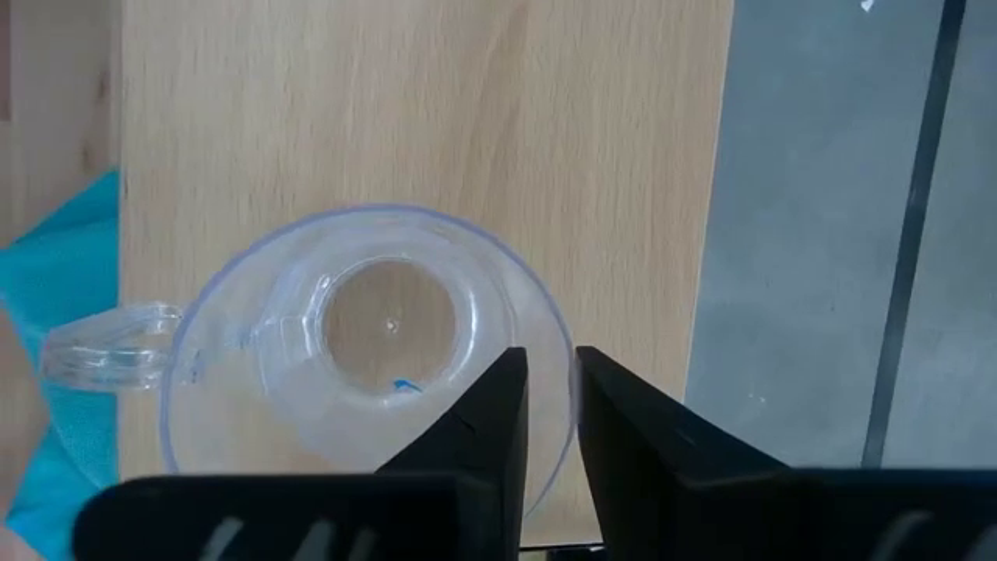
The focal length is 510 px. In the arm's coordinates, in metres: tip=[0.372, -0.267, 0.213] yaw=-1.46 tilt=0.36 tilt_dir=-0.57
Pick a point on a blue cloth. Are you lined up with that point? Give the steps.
Blue cloth: at (59, 262)
Where the gripper would land: (496, 318)
Error right in the picture ≈ -0.201 m
Error up in the picture ≈ 0.015 m
Picture right, in the arm's axes = (cos(yaw), sin(yaw)) = (cos(-1.46), sin(-1.46)) = (0.111, -0.994)
Picture up, in the arm's axes = (-sin(yaw), cos(yaw)) = (0.994, 0.111)
Move = error right × picture right + error up × picture up = -0.201 × (0.111, -0.994) + 0.015 × (0.994, 0.111) = (-0.007, 0.201) m
Target = tip + move = (0.372, -0.267) + (-0.007, 0.201) = (0.365, -0.066) m
Distance to move = √((-0.007)² + 0.201²) = 0.201 m
Lined up (within 0.02 m)? 0.201 ≥ 0.02, so no
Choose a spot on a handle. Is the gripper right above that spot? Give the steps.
Handle: at (105, 351)
Where the gripper would land: (496, 318)
Error right in the picture ≈ -0.116 m
Error up in the picture ≈ -0.005 m
Picture right, in the arm's axes = (cos(yaw), sin(yaw)) = (cos(-1.46), sin(-1.46)) = (0.111, -0.994)
Picture up, in the arm's axes = (-sin(yaw), cos(yaw)) = (0.994, 0.111)
Move = error right × picture right + error up × picture up = -0.116 × (0.111, -0.994) + (-0.005) × (0.994, 0.111) = (-0.018, 0.115) m
Target = tip + move = (0.372, -0.267) + (-0.018, 0.115) = (0.354, -0.152) m
Distance to move = √((-0.018)² + 0.115²) = 0.116 m
Lined up (within 0.02 m)? 0.116 ≥ 0.02, so no
